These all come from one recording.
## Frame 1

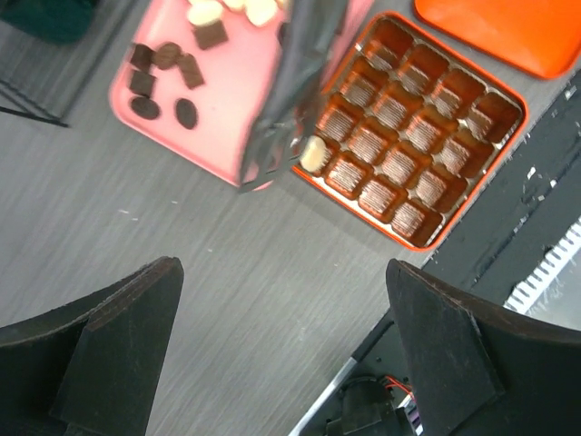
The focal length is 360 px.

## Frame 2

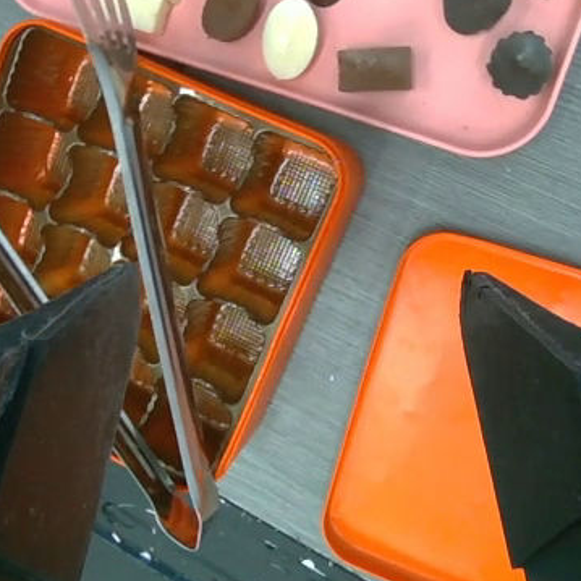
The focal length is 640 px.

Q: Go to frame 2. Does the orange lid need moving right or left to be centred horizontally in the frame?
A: Left.
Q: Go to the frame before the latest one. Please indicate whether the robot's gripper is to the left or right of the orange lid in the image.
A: Left.
